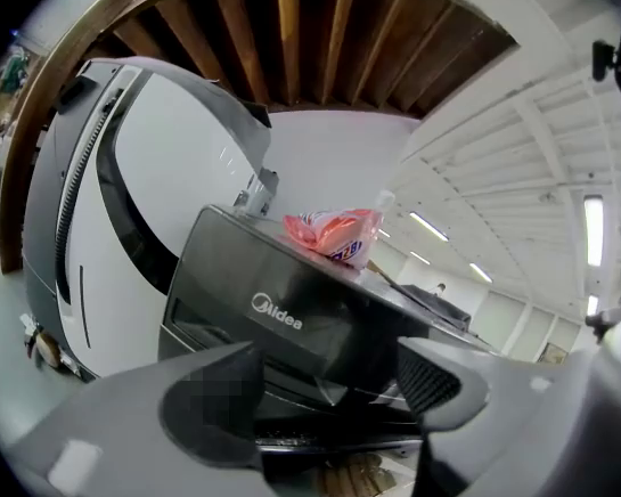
depth reading for pixel (336, 275): 0.13m
far object pixel (450, 273) vs pixel (435, 301): pixel (450, 273)
camera-to-pixel (403, 138) distance: 1.43m
pixel (468, 251) depth (from camera): 3.28m
more remote of pixel (250, 300) and pixel (455, 132): pixel (455, 132)
